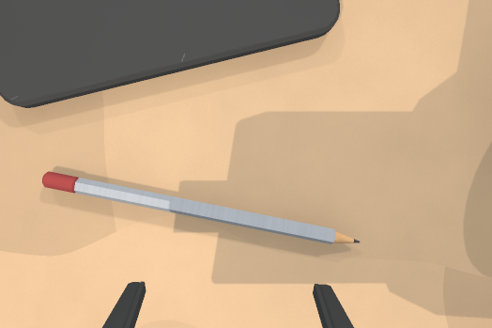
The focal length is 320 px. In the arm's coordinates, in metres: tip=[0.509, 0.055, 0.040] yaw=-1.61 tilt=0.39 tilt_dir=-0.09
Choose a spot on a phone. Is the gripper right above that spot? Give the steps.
Phone: at (139, 1)
Where the gripper would land: (228, 254)
Offset right in the image ~ -0.038 m
Offset up in the image ~ 0.112 m
Image right, in the arm's axes = (cos(yaw), sin(yaw)) = (cos(-1.61), sin(-1.61)) = (-0.039, -0.999)
Image up, in the arm's axes = (-sin(yaw), cos(yaw)) = (0.999, -0.039)
Move = offset right * image right + offset up * image up = -0.038 * (-0.039, -0.999) + 0.112 * (0.999, -0.039) = (0.113, 0.034) m
New position = tip + move = (0.509, 0.055) + (0.113, 0.034) = (0.622, 0.089) m
Length of the move = sqrt(0.113**2 + 0.034**2) = 0.118 m
Lined up (within 0.02 m)? 0.118 >= 0.02, so no
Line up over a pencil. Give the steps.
Pencil: at (193, 209)
Where the gripper would land: (228, 254)
Offset right in the image ~ -0.016 m
Offset up in the image ~ 0.023 m
Image right, in the arm's axes = (cos(yaw), sin(yaw)) = (cos(-1.61), sin(-1.61)) = (-0.039, -0.999)
Image up, in the arm's axes = (-sin(yaw), cos(yaw)) = (0.999, -0.039)
Move = offset right * image right + offset up * image up = -0.016 * (-0.039, -0.999) + 0.023 * (0.999, -0.039) = (0.024, 0.015) m
New position = tip + move = (0.509, 0.055) + (0.024, 0.015) = (0.533, 0.070) m
Length of the move = sqrt(0.024**2 + 0.015**2) = 0.028 m
Already lined up (within 0.02 m)? 0.028 >= 0.02, so no
